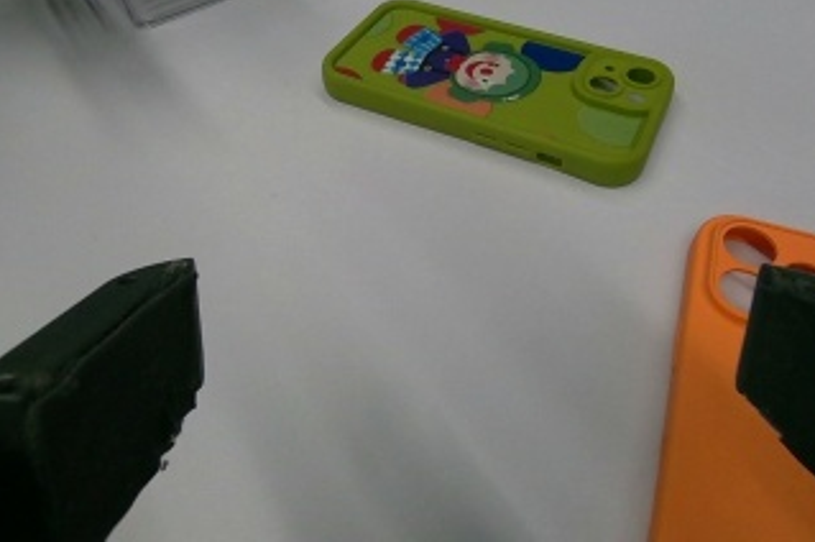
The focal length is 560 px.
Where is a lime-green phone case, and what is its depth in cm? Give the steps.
Position in the image: (558, 100)
Opposite edges: (353, 33), (656, 132)
Apparent span = sqrt((656 - 353)^2 + (132 - 33)^2) = 319 px
Physical span ≈ 15.0 cm
Depth = focal length * physical span / apparent span = 560 * 15.0 / 319 = 26.3 cm
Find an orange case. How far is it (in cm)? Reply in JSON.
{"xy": [739, 492], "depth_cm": 14.0}
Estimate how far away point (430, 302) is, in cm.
19.3
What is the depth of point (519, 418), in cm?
16.6
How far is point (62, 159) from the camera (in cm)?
25.1
